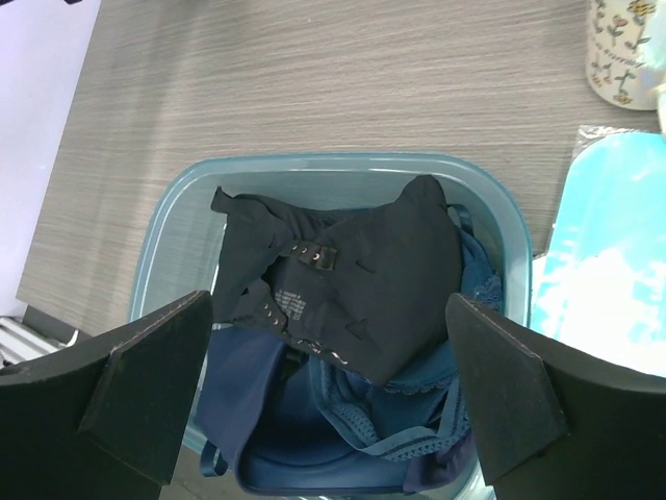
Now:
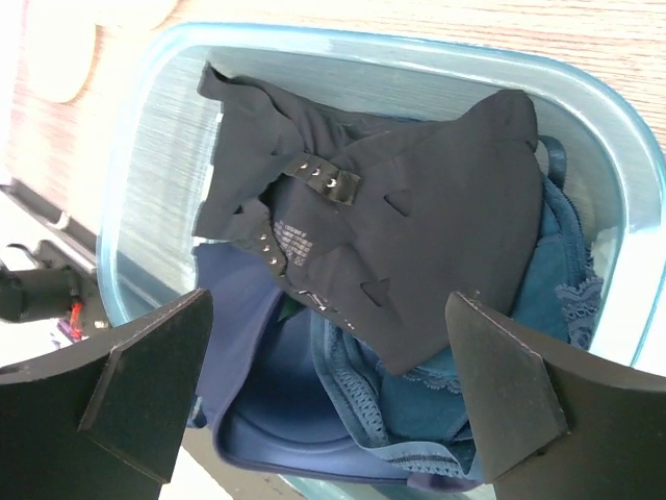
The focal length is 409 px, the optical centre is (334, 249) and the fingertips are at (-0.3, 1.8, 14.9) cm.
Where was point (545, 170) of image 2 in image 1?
[458, 224]
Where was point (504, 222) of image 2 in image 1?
[437, 261]
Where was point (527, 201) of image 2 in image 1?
[450, 246]
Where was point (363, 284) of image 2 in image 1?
[347, 326]
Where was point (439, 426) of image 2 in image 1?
[417, 419]
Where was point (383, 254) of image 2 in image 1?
[359, 302]
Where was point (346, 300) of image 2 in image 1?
[335, 340]
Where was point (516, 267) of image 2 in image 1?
[453, 289]
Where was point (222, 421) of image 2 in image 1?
[240, 459]
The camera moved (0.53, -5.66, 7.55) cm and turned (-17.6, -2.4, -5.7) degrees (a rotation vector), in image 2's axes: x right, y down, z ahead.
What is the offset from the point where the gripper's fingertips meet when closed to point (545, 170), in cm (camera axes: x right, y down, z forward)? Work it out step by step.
Same point in image 1: (458, 224)
Lens distortion: small
With the camera's turn undone = (458, 224) rotated by (17.6, 2.4, 5.7) degrees = (494, 105)
Disparity in y = 105 − 170 = -65 px
Pixels from centre = 105 − 249 = -144 px
Depth = (focal length × move down − pixels from centre × move ahead) ÷ disparity = (409 × (-5.66) − (-144) × 7.55) ÷ (-65) = (-2314.94 − (-1087.2)) ÷ (-65) = -1227.74 ÷ (-65) = 18.9 cm
Right of the camera = (x − centre x) × depth ÷ focal length = (545 − 334) × 18.9 ÷ 409 = 9.8 cm
Down from the camera = (y − centre y) × depth ÷ focal length = (170 − 249) × 18.9 ÷ 409 = -3.7 cm
Offset = (right, down, depth) − fingertips = (9.8, -3.7, 18.9) − (-0.3, 1.8, 14.9) = (10.1, -5.5, 4.0) cm
Between the fingers? no
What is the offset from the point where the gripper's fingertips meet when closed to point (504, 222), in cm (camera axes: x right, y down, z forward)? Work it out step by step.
Same point in image 1: (437, 261)
Lens distortion: small
With the camera's turn undone = (437, 261) rotated by (17.6, 2.4, 5.7) degrees = (464, 144)
Disparity in y = 144 − 222 = -78 px
Pixels from centre = 144 − 249 = -105 px
Depth = (focal length × move down − pixels from centre × move ahead) ÷ disparity = (409 × (-5.66) − (-105) × 7.55) ÷ (-78) = (-2314.94 − (-792.75)) ÷ (-78) = -1522.19 ÷ (-78) = 19.5 cm
Right of the camera = (x − centre x) × depth ÷ focal length = (504 − 334) × 19.5 ÷ 409 = 8.1 cm
Down from the camera = (y − centre y) × depth ÷ focal length = (222 − 249) × 19.5 ÷ 409 = -1.3 cm
Offset = (right, down, depth) − fingertips = (8.1, -1.3, 19.5) − (-0.3, 1.8, 14.9) = (8.4, -3.1, 4.6) cm
Between the fingers? no
